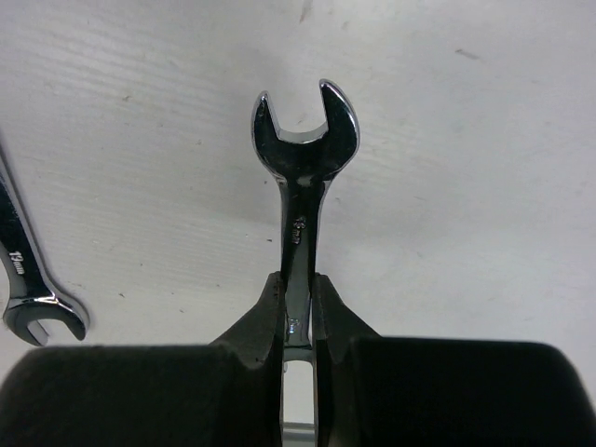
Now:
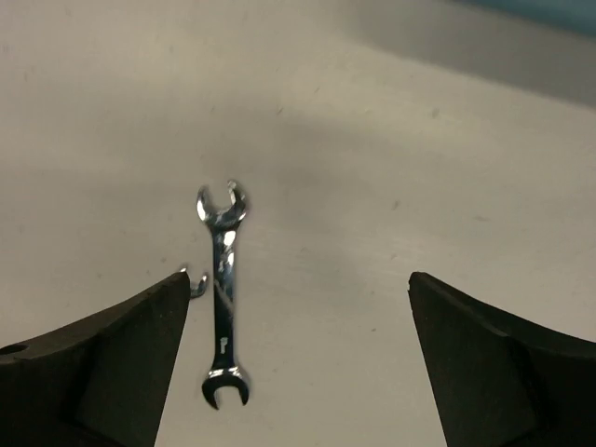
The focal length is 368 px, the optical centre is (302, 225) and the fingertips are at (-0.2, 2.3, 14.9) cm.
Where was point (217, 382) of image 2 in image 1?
[26, 314]
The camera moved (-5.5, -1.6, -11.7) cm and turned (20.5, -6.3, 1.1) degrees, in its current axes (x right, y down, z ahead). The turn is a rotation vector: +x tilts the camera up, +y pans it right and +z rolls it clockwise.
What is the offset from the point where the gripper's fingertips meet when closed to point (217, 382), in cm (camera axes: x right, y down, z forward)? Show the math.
In image 1: (26, 314)
Lens distortion: small
With the camera's turn undone = (26, 314) rotated by (-20.5, 6.3, -1.1) degrees = (49, 465)
Parallax in x = 49 - 217 = -168 px
Pixels from centre = 49 - 302 = -253 px
Depth = (focal length * move right - pixels from centre * move ahead) / parallax = (368 * (-5.5) - (-253) * (-11.7)) / (-168) = (-2024 - 2960.1) / (-168) = -4984.1 / (-168) = 29.7 cm
Right of the camera = (x - centre x) * depth / focal length = (217 - 302) * 29.7 / 368 = -6.9 cm
Down from the camera = (y - centre y) * depth / focal length = (382 - 225) * 29.7 / 368 = 12.7 cm
From the fingertips = (right, down, depth) - fingertips = (-6.9, 12.7, 29.7) - (-0.2, 2.3, 14.9) = (-6.7, 10.4, 14.8) cm
Between the fingers? no
